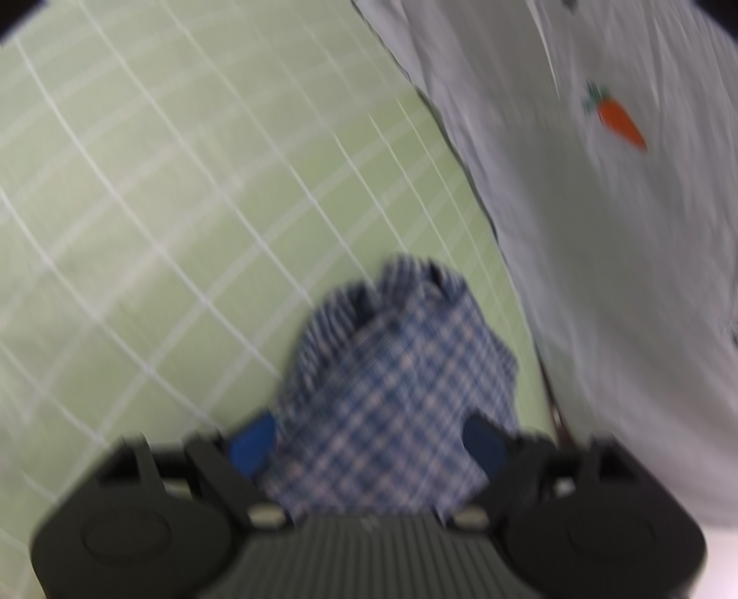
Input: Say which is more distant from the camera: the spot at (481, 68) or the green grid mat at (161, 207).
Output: the spot at (481, 68)
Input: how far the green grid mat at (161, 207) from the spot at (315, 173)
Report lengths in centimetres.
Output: 9.6 centimetres
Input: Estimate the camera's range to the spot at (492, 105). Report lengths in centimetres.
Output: 26.0 centimetres
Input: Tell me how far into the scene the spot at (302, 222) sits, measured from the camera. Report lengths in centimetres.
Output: 19.1 centimetres
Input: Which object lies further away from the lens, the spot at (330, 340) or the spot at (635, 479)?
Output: the spot at (330, 340)
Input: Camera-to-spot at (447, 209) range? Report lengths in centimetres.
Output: 29.8 centimetres
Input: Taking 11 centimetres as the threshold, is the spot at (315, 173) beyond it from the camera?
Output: yes
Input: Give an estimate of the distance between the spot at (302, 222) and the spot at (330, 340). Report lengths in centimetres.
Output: 7.1 centimetres
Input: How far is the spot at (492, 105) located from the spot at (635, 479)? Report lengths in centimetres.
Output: 32.6 centimetres
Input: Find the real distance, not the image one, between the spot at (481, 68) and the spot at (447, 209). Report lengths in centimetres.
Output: 14.6 centimetres
